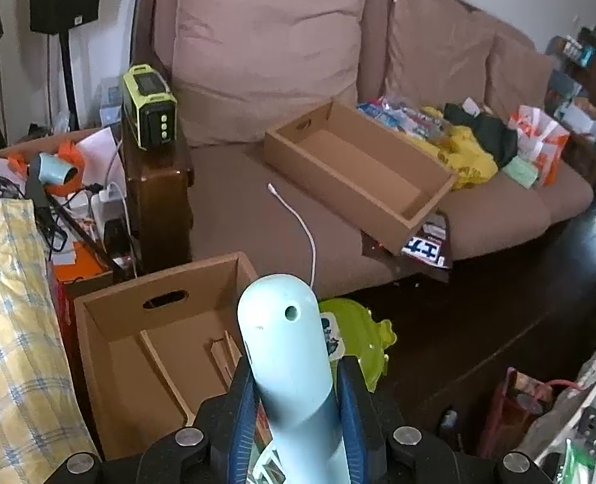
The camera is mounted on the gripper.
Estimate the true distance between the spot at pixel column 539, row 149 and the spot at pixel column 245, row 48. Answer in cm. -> Approximately 96.2 cm.
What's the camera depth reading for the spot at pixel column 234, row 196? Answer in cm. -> 71.7 cm, roughly.
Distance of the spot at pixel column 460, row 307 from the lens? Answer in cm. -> Close to 118.0 cm.
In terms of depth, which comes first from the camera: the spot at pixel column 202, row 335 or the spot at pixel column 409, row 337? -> Pretty sure it's the spot at pixel column 202, row 335.
